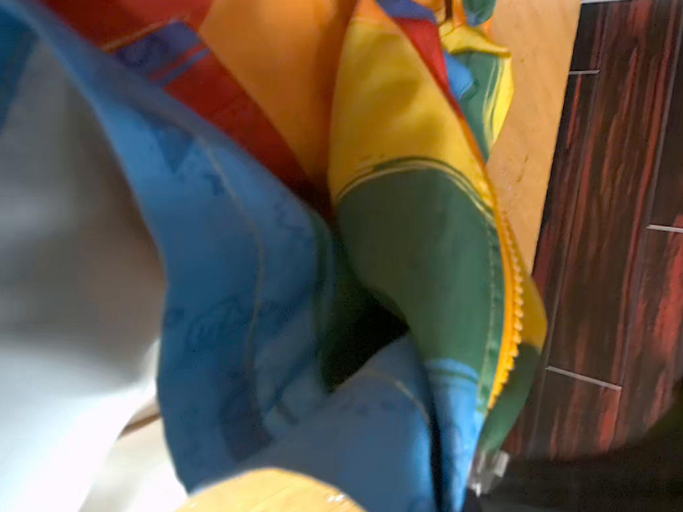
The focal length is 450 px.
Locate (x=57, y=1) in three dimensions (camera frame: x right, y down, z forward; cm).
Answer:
(-6.5, -5.7, 12.5)

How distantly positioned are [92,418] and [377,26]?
0.128m

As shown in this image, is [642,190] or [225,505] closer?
[225,505]

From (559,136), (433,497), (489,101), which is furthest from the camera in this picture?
(559,136)

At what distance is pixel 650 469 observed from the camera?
0.097 metres

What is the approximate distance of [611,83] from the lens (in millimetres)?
628

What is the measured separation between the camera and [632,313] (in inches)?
22.42

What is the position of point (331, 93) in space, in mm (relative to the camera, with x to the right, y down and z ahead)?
(-1, -48, 147)

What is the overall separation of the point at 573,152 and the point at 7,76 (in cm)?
70.7

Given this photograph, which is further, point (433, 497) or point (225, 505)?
point (225, 505)

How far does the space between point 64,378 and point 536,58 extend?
556 mm

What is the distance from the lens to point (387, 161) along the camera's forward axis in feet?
0.371

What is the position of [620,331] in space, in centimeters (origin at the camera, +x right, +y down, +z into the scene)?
(40.6, 10.3, 57.8)

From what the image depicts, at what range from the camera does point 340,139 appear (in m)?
0.125

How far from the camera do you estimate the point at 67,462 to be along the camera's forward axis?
0.129 meters

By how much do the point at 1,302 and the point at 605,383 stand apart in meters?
0.674

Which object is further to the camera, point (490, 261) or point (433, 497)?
point (490, 261)

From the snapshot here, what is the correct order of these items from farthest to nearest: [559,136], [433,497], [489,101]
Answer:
1. [559,136]
2. [489,101]
3. [433,497]

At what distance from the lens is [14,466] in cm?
12.2

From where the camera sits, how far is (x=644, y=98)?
0.594m

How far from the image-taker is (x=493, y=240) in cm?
9.9

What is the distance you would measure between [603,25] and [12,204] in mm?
797

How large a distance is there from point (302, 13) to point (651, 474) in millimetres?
158
